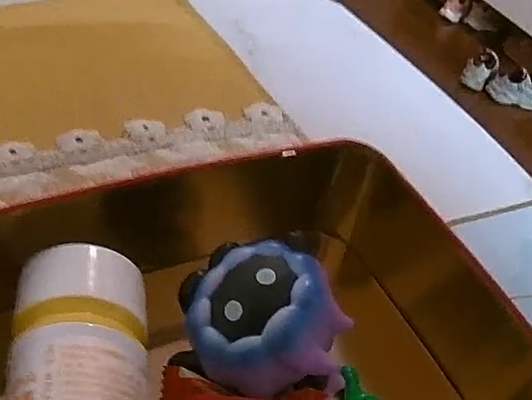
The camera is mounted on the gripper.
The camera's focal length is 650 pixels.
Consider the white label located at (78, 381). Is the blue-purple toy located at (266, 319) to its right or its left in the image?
Right

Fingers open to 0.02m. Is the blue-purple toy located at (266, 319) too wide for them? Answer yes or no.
Yes

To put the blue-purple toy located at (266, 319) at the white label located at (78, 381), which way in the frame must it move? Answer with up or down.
Down

